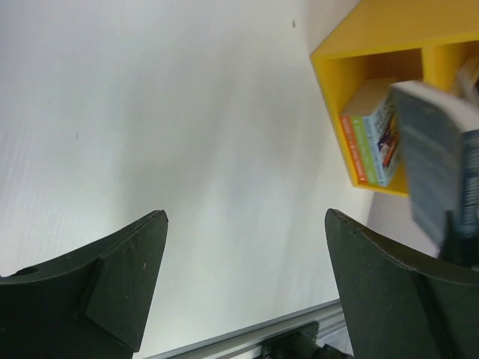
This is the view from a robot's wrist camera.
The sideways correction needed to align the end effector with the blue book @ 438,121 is 169 mm right.
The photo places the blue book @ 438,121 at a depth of 254 mm.
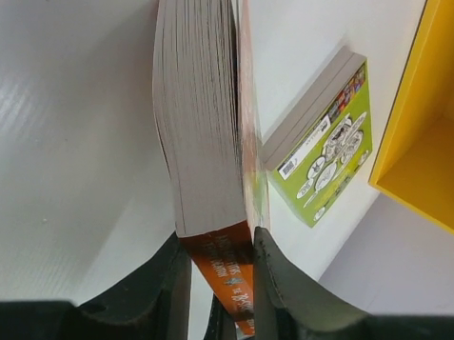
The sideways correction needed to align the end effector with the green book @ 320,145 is 94 mm right.
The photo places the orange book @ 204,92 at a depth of 142 mm.
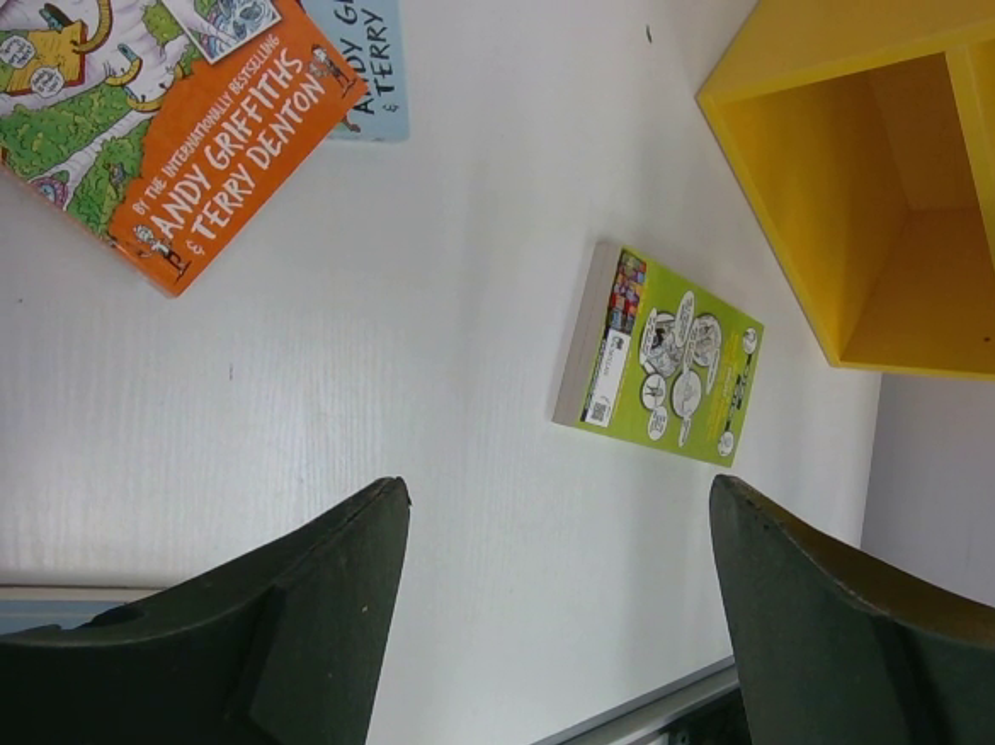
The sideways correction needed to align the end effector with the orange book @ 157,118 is 156 mm left.
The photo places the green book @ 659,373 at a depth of 498 mm.
